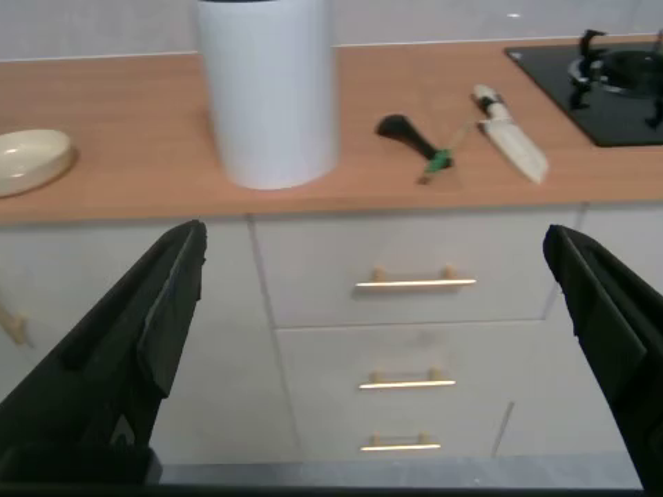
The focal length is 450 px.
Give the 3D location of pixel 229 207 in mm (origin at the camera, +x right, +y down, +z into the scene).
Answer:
(-97, -39, 440)

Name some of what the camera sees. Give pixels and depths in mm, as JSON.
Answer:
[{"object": "black spoon", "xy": [405, 135], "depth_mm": 501}, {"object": "white holder", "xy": [261, 90], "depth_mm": 387}, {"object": "drawers", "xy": [416, 282], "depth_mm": 510}, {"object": "knife", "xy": [510, 135], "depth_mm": 495}]

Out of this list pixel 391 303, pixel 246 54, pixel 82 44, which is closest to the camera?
pixel 246 54

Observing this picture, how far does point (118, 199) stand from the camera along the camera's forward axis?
1.469ft

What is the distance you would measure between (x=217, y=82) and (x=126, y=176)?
0.161 m

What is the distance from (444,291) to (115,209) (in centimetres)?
36.6

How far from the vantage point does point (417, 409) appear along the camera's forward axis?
692 millimetres

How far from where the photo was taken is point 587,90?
59.7 cm

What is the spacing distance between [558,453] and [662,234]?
52.1 cm

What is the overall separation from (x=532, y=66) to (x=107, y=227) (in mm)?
634

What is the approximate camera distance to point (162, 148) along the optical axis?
53.3 centimetres

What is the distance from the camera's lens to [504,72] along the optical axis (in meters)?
0.674

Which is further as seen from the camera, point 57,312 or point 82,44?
point 82,44

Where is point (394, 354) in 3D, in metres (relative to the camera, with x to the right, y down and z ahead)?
(0.086, 0.142, 0.604)

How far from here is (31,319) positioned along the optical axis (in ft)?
1.889

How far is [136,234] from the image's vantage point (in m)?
0.482

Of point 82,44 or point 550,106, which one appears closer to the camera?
point 550,106

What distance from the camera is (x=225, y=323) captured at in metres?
0.568
